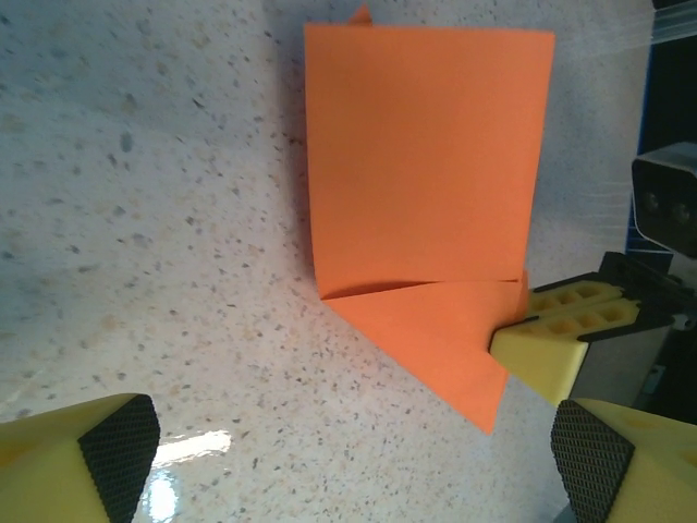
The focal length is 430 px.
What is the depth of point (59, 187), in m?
0.110
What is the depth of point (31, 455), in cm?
6.4
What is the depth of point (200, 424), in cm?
14.7
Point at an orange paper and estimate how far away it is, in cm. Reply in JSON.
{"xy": [427, 117], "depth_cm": 14.8}
